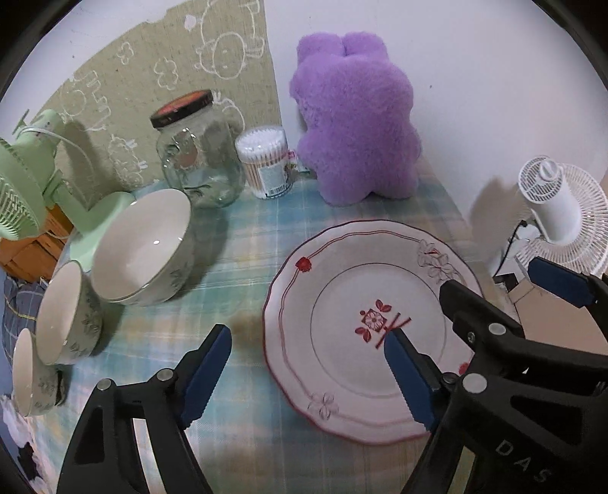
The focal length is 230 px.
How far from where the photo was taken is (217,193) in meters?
0.251

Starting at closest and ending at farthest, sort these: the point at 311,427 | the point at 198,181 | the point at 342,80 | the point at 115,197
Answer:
the point at 311,427, the point at 342,80, the point at 198,181, the point at 115,197

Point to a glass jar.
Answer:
[198, 160]

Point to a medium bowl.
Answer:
(65, 312)

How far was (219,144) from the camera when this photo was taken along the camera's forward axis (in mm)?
213

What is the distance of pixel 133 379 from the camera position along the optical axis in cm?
16.2

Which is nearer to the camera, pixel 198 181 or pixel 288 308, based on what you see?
pixel 288 308

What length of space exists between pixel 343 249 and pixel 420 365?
13.1cm

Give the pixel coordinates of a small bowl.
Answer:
[27,372]

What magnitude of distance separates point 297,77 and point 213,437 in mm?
352

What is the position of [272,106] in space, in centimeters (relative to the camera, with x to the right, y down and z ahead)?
(-4.8, -22.2, 26.9)

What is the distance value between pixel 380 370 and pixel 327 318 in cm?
6.0

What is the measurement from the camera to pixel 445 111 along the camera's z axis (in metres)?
0.266

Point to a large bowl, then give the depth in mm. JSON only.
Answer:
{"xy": [141, 251], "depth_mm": 205}

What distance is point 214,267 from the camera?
0.735 ft

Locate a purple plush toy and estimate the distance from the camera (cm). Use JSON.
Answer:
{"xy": [353, 137], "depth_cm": 19.9}

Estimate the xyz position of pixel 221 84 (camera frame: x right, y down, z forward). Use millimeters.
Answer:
(-114, -243, 229)

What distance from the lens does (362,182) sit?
22.8 cm

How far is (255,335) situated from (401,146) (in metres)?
0.224

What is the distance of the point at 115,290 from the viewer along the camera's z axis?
6.52 inches

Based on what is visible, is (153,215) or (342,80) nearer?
(342,80)

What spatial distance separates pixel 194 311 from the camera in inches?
7.85

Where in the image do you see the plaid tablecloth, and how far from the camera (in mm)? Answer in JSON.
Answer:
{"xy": [236, 236], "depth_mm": 244}
